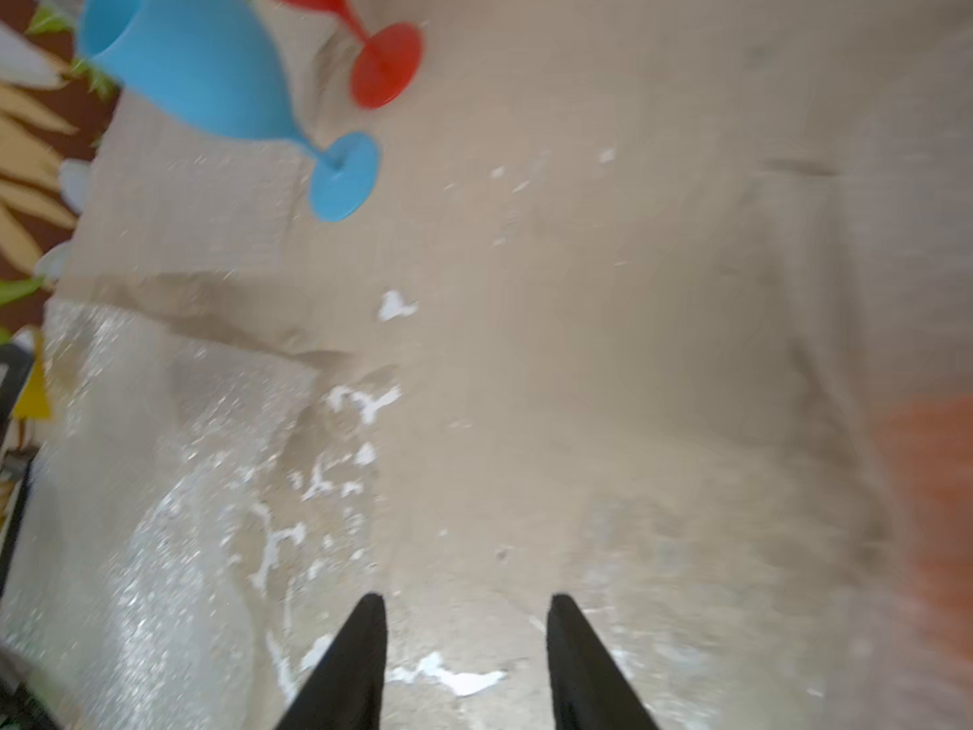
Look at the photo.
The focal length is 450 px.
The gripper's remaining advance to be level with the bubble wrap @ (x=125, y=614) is 0.184m.
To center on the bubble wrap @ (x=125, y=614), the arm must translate left.
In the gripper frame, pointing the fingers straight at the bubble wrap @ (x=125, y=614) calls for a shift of 0.283m left and 0.253m down.
